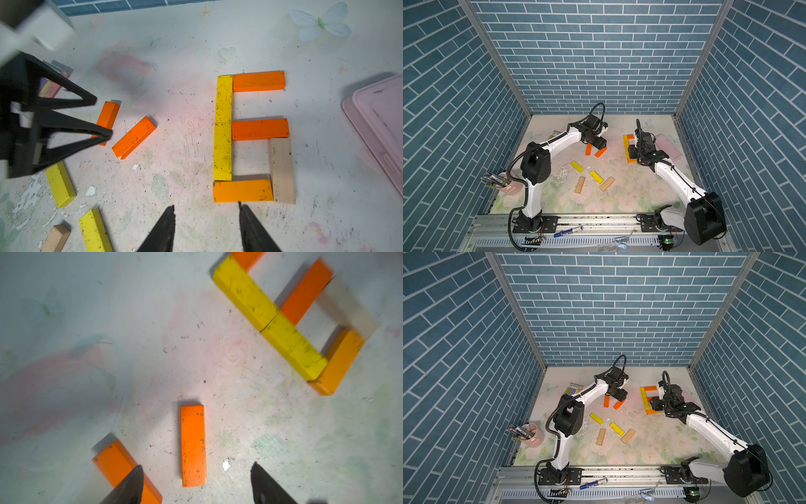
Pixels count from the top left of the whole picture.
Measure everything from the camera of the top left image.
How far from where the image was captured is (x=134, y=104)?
0.318 m

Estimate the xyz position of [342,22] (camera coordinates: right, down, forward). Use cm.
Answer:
(27.2, -19.5, 27.6)

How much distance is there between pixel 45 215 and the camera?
0.285 m

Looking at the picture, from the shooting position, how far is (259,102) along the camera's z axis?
26.2 centimetres

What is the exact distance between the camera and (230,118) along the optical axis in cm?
24.9

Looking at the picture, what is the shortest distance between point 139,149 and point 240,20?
1.143 feet

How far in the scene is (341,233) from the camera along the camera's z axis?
0.618 feet

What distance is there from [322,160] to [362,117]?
0.253 ft

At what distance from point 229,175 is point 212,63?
21.9 centimetres

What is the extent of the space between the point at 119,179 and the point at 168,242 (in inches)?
9.65

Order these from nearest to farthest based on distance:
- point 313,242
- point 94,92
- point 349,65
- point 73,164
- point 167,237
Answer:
point 167,237, point 313,242, point 349,65, point 73,164, point 94,92

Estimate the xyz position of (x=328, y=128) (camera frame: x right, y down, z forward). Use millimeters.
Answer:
(201, -3, 228)

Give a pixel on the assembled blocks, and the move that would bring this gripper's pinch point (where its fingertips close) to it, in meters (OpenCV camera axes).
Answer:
(223, 131), offset (0.035, -0.049, 0.150)

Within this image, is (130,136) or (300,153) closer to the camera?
(300,153)

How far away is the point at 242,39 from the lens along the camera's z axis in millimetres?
311

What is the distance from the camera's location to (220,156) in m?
0.235

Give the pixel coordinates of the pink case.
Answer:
(383,122)

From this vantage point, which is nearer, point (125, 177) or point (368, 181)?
point (368, 181)

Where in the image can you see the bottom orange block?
[242,191]

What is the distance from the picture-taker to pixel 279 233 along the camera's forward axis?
0.202 m
